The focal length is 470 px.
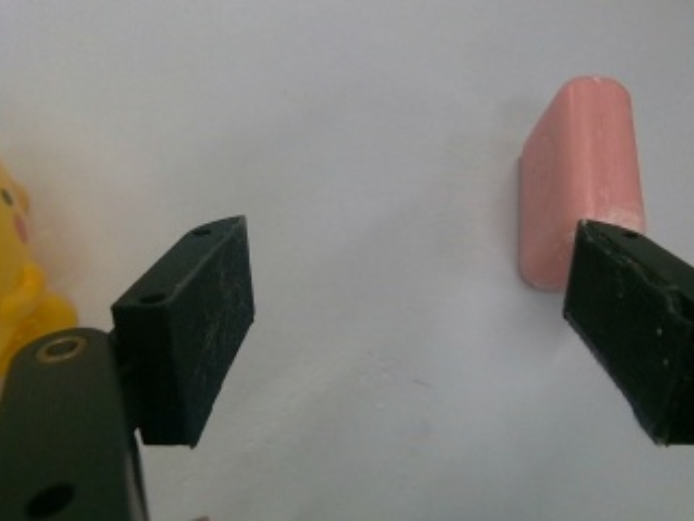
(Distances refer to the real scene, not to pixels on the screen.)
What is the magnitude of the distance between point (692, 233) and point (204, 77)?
0.252 metres

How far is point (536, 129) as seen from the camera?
20.6 cm

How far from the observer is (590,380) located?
18.5 cm

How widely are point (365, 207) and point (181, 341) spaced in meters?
0.146

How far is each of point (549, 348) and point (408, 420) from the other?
0.067 meters

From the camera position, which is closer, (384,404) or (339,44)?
(384,404)

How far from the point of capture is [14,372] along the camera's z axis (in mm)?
69

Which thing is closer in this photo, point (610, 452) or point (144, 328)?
point (144, 328)

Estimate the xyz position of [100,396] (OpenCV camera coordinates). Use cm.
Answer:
(-3.2, 1.8, 6.4)

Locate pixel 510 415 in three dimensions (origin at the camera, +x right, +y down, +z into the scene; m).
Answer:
(0.064, 0.061, 0.179)

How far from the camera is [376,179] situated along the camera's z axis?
0.723 ft

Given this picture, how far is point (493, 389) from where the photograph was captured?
18.3cm

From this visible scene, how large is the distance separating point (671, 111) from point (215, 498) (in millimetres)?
286

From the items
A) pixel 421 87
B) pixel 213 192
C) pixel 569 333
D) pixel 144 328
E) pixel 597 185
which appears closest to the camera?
pixel 144 328

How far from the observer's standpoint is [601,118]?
0.172 metres

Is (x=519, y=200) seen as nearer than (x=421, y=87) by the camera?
Yes

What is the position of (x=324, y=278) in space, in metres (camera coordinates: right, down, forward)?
(-0.009, 0.008, 0.199)

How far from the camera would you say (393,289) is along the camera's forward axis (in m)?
0.198

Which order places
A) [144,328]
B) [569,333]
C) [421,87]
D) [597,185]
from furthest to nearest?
1. [421,87]
2. [569,333]
3. [597,185]
4. [144,328]

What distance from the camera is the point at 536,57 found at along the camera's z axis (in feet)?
0.835

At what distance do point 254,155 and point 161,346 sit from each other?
16.1 cm

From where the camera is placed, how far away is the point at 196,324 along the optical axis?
3.26 inches

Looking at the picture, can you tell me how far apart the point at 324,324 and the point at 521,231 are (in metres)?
0.096
